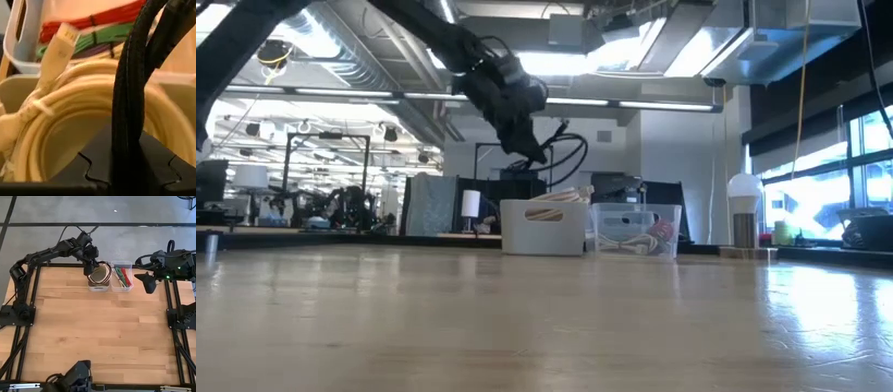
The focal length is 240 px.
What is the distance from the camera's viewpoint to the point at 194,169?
0.07 meters

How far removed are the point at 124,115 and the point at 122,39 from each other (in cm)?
23.3

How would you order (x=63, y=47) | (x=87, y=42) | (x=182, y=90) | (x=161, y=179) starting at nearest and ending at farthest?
(x=161, y=179) < (x=63, y=47) < (x=182, y=90) < (x=87, y=42)

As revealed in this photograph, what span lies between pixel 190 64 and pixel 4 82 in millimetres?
236

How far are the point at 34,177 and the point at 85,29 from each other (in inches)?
7.69

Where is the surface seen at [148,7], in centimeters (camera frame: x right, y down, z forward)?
(1.6, -2.9, 7.6)

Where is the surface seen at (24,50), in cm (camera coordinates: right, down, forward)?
(-8.0, -5.1, 26.0)

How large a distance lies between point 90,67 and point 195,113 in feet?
0.35

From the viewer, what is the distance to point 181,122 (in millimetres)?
184

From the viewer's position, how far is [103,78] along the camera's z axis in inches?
7.43

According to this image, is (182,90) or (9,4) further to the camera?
(9,4)

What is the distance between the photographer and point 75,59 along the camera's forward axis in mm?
287

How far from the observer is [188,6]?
0.231 feet

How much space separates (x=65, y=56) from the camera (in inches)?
7.24

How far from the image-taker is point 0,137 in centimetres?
17.1

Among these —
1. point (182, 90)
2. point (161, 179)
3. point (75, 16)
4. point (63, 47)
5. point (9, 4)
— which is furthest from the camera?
point (9, 4)

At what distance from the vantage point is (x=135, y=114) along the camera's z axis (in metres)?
0.08

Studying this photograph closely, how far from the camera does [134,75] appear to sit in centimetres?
7.7

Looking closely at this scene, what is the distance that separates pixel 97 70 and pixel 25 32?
11.9 cm

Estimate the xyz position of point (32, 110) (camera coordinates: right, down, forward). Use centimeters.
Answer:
(-4.6, 0.9, 17.0)

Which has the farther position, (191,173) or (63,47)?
(63,47)

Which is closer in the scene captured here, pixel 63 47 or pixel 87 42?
pixel 63 47

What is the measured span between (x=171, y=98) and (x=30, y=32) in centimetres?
17.6
